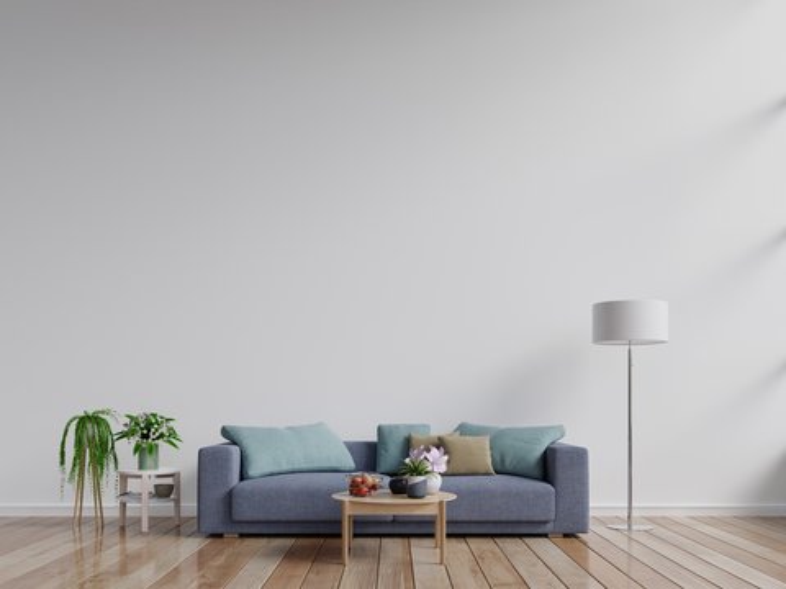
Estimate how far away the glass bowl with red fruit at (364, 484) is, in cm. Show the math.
Edge pixels: (347, 484), (381, 484)
Real span ≈ 18.4 cm
Span in the image = 381 - 347 = 34 px
Focal length ≈ 960 px
Depth = focal length · real span / span in the image = 960 · 18.4 / 34 = 519.5 cm
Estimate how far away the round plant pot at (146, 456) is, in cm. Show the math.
Edge pixels: (148, 445), (148, 470)
Real span ≈ 17.3 cm
Span in the image = 470 - 445 = 25 px
Depth = focal length · real span / span in the image = 960 · 17.3 / 25 = 664.3 cm
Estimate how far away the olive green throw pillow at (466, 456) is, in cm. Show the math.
Edge pixels: (439, 445), (490, 445)
Real span ≈ 33.3 cm
Span in the image = 490 - 439 = 51 px
Depth = focal length · real span / span in the image = 960 · 33.3 / 51 = 626.8 cm
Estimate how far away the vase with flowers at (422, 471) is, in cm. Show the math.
Edge pixels: (422, 446), (422, 498)
Real span ≈ 29.2 cm
Span in the image = 498 - 446 = 52 px
Depth = focal length · real span / span in the image = 960 · 29.2 / 52 = 539.1 cm
